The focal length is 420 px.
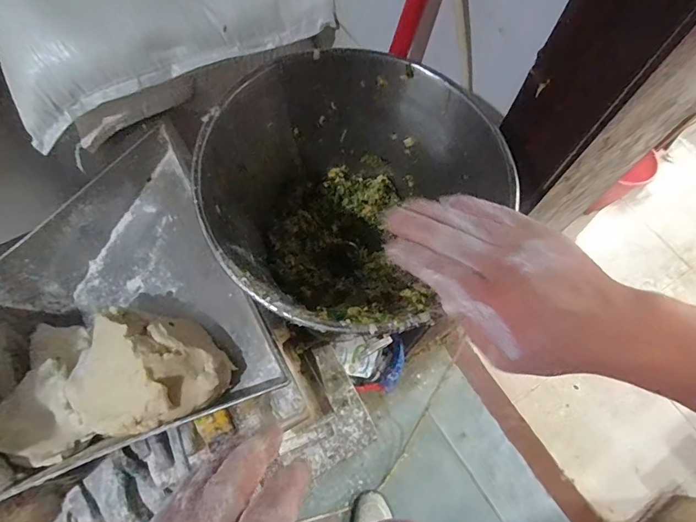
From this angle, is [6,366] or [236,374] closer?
[236,374]

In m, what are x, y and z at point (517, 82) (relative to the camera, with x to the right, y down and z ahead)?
(0.162, -0.170, 0.405)

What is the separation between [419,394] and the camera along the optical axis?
134.1 cm

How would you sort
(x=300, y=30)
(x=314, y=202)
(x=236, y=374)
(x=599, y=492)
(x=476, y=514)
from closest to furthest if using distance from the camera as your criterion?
(x=236, y=374), (x=314, y=202), (x=300, y=30), (x=476, y=514), (x=599, y=492)

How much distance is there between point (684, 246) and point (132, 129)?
1888 mm

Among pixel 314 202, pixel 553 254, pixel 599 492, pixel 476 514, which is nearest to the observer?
pixel 553 254

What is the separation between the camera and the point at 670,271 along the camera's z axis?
154.6 centimetres

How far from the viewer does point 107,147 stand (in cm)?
60.4

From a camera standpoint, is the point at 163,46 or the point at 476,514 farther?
the point at 476,514

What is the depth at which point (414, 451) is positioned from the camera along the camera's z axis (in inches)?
47.71

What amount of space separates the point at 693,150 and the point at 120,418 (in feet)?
7.434

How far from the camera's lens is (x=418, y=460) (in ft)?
3.947

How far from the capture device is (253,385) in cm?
37.0

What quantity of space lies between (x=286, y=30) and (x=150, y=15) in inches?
6.85

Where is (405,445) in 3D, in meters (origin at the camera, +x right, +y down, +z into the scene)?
(0.165, 0.529, 1.218)

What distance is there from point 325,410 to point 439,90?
1.504 feet

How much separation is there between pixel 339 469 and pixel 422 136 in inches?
41.47

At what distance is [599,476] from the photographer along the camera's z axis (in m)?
1.387

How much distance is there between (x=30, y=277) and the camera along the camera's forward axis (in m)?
0.436

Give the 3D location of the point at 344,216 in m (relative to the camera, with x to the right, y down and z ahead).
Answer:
(-0.003, -0.048, 0.452)

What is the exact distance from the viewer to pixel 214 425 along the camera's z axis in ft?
1.322

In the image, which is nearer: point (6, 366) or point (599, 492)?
point (6, 366)

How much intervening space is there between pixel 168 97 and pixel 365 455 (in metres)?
1.021
